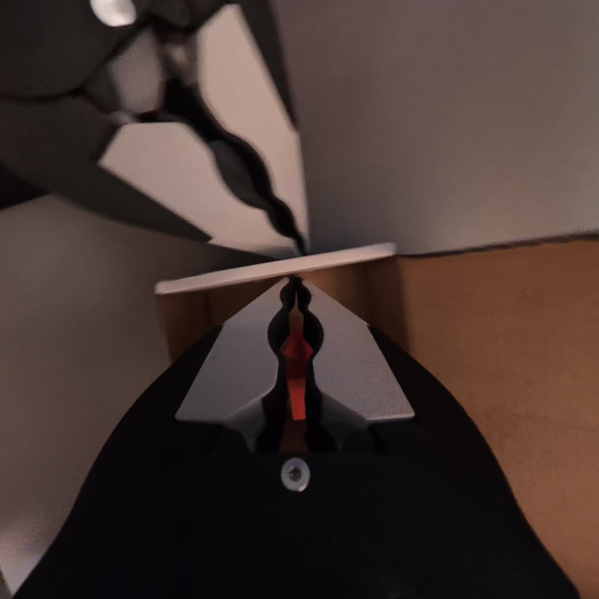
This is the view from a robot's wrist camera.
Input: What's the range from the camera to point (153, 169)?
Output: 0.078 m
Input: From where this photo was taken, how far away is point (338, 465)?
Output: 0.052 m
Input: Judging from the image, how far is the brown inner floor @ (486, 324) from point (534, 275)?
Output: 0.020 m
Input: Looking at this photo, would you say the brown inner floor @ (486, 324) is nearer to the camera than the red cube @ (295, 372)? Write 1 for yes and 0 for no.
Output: 1
